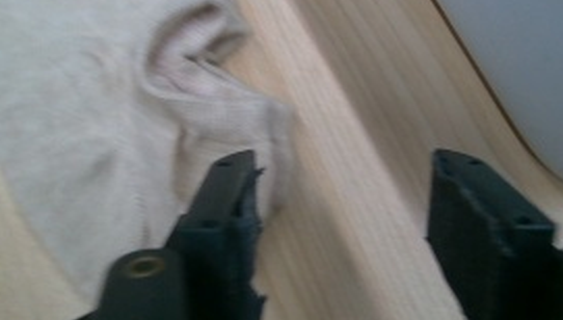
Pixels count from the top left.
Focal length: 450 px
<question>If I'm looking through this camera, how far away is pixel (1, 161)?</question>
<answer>Roughly 0.144 meters from the viewpoint.</answer>
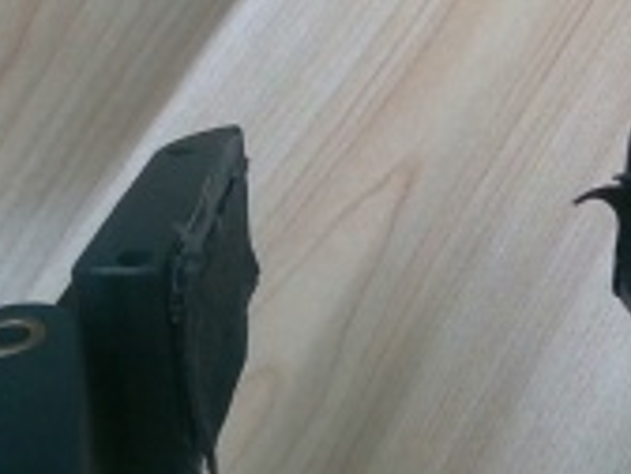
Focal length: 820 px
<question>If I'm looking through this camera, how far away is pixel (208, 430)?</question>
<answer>Roughly 0.085 meters from the viewpoint.</answer>
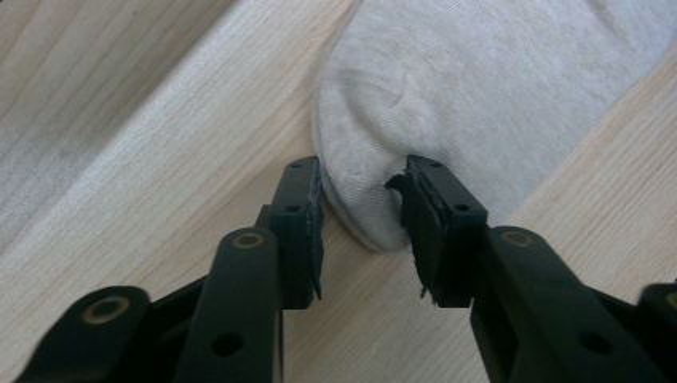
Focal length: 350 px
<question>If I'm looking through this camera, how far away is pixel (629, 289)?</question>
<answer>Roughly 0.126 meters from the viewpoint.</answer>
